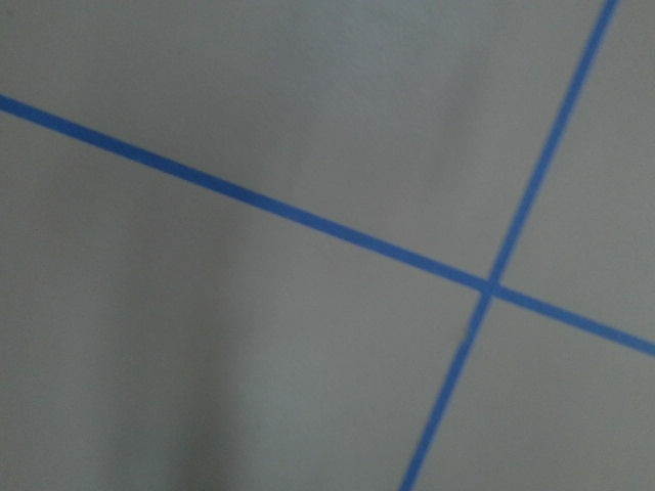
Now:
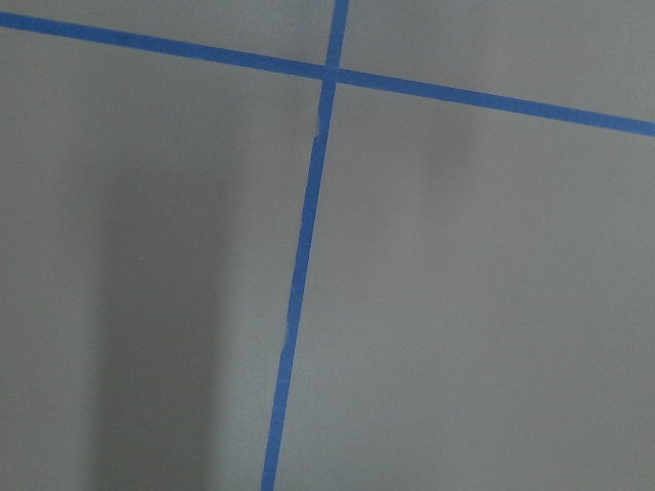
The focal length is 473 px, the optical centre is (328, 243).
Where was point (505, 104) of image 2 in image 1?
[634, 342]
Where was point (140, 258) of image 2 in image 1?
[274, 427]
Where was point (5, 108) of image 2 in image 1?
[178, 264]
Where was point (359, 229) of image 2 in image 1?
[482, 433]
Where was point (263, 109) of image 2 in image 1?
[420, 309]
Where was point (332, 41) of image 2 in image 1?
[496, 258]
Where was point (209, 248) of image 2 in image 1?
[341, 427]
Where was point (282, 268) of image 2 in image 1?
[404, 457]
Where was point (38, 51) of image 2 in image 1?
[223, 216]
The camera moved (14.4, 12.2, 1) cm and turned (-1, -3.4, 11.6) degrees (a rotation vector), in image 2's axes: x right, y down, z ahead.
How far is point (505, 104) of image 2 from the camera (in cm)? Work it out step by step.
Match in image 1: (634, 342)
Lens distortion: small
Corrected for the turn = (634, 342) rotated by (1, 3.4, -11.6) degrees = (688, 269)
Disparity in x = 688 − 505 = 183 px
Pixels from centre = 688 − 328 = 360 px
Depth = (focal length × move right − pixels from centre × move ahead) / disparity = (473 × 14.4 − 360 × 1) / 183 = (6811.2 − 360) / 183 = 6451.2 / 183 = 35.3 cm
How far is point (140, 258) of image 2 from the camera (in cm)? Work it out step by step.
Match in image 1: (274, 427)
Lens distortion: small
Corrected for the turn = (274, 427) rotated by (1, 3.4, -11.6) degrees = (339, 421)
Disparity in x = 339 − 140 = 199 px
Pixels from centre = 339 − 328 = 11 px
Depth = (focal length × move right − pixels from centre × move ahead) / disparity = (473 × 14.4 − 11 × 1) / 199 = (6811.2 − 11) / 199 = 6800.2 / 199 = 34.2 cm
